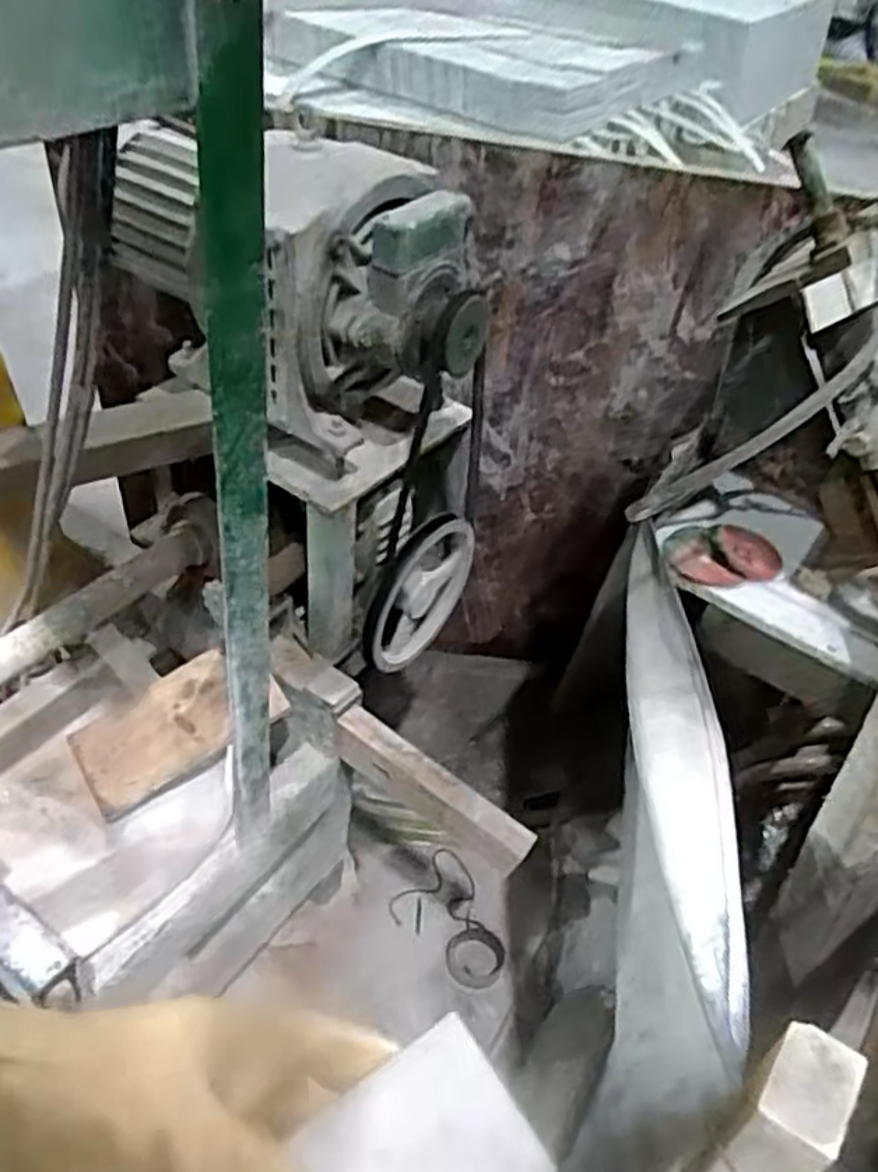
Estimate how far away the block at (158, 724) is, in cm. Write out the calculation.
Edges: (83, 780), (227, 692)
Real size ≈ 20.0 cm
Size in pixels = √((227 − 83)² + (780 − 692)²) = 169 px
Focal length ≈ 850 px
Depth = focal length × real size / size in pixels = 850 × 20.0 / 169 = 100.6 cm
